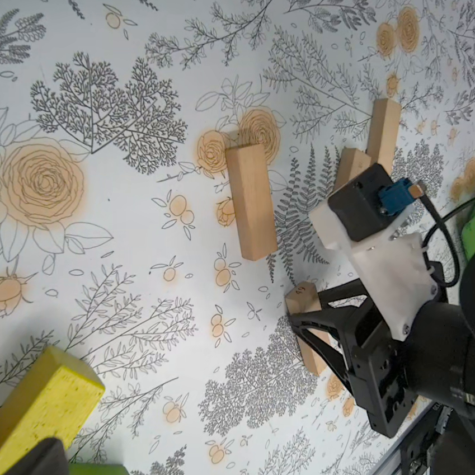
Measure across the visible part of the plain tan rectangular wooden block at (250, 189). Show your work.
True size ≈ 7.4 cm
Opposite edges: (244, 146), (261, 258)
Apparent size = sqrt((261 - 244)^2 + (258 - 146)^2) = 113 px
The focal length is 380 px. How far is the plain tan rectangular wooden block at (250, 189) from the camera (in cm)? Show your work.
Depth = focal length * true size / apparent size = 380 * 7.4 / 113 = 24.9 cm
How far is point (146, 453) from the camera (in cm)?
25.2
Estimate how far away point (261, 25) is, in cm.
26.3
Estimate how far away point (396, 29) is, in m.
0.358
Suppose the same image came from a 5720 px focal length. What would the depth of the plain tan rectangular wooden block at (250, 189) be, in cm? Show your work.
Depth = focal length * true size / apparent size = 5720 * 7.4 / 113 = 374.6 cm
